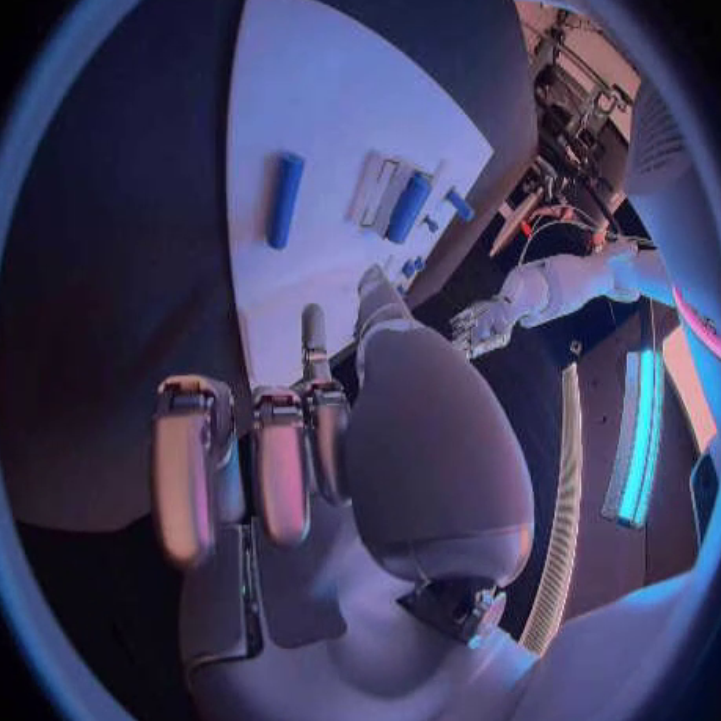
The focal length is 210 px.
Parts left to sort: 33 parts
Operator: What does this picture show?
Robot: A fisheye view past a robot hand's fingers and thumb toward a pale tabletop with blue cylinders and other small parts, with another robotic arm off to the right.
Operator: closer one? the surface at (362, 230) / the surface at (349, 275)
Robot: the surface at (362, 230)
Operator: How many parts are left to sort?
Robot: There are 33 parts left to sort.
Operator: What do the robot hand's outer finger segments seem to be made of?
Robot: Metal or hard plastic
